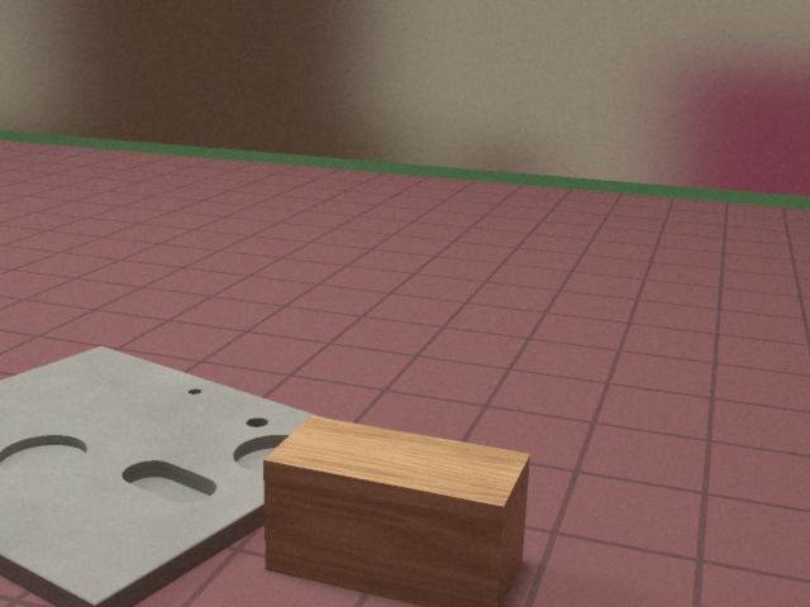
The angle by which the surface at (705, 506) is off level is 0 degrees.
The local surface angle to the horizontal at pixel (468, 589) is 90 degrees.
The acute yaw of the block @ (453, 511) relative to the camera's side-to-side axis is 19 degrees.
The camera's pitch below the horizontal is 18 degrees.
